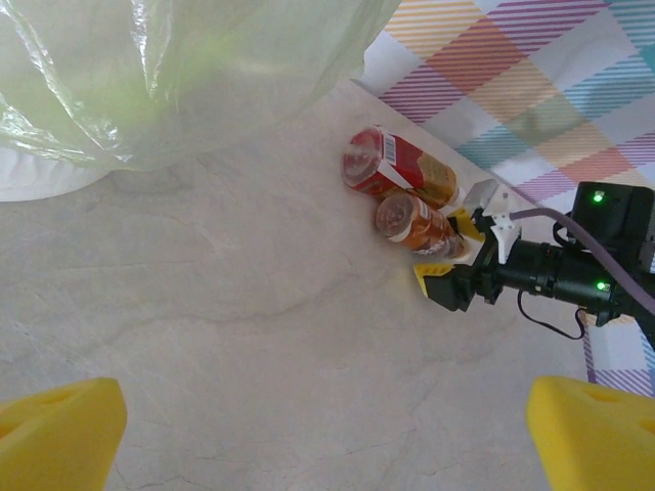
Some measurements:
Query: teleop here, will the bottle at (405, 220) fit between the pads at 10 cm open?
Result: Yep.
